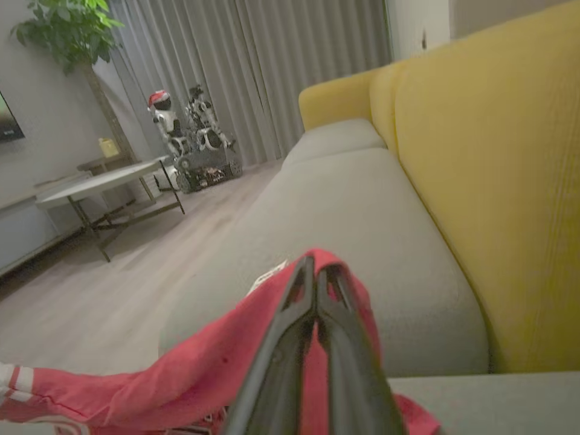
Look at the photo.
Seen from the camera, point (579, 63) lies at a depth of 25.5 centimeters.
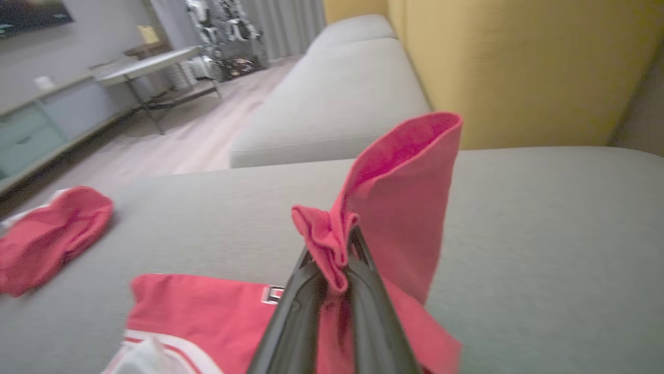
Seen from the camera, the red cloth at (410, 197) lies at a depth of 12.2 centimeters.
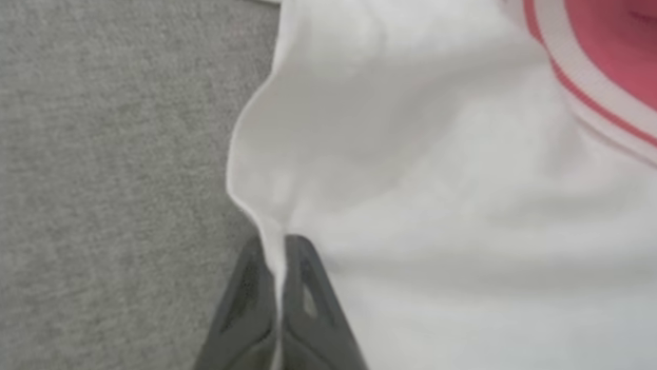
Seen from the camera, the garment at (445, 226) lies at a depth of 10.1 centimeters.
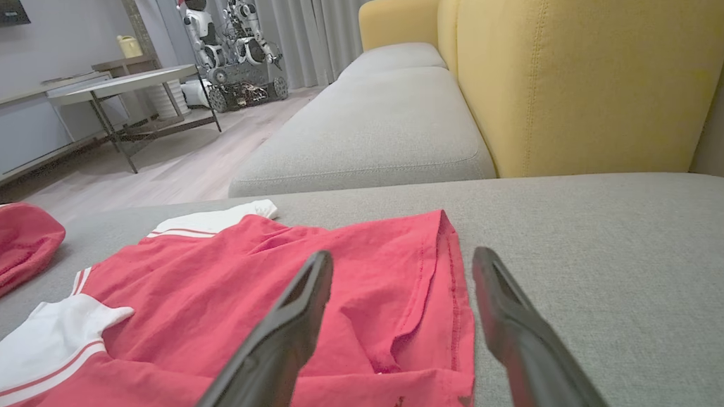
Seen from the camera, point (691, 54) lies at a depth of 45.4 centimeters.
